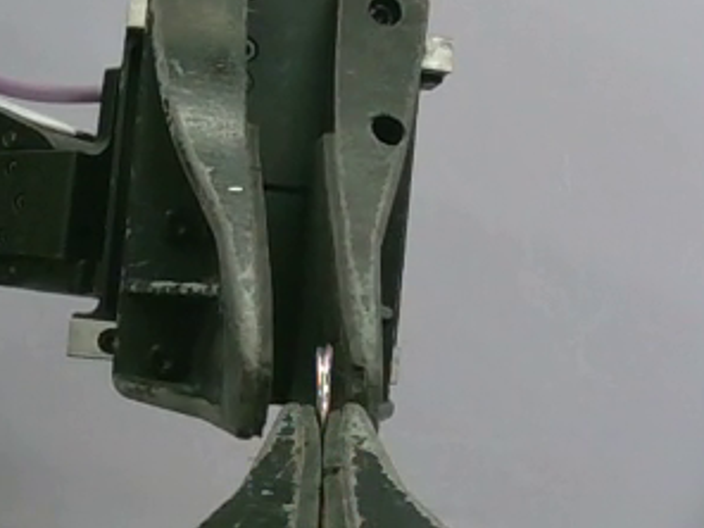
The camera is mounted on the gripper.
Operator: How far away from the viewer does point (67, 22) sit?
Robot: approximately 69.6 centimetres
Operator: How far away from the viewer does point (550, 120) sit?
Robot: approximately 83.0 centimetres
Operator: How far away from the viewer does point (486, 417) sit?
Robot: approximately 88.4 centimetres
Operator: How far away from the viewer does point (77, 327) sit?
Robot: approximately 24.1 centimetres
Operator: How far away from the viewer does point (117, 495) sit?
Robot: approximately 80.4 centimetres
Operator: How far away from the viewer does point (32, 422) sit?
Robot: approximately 76.9 centimetres
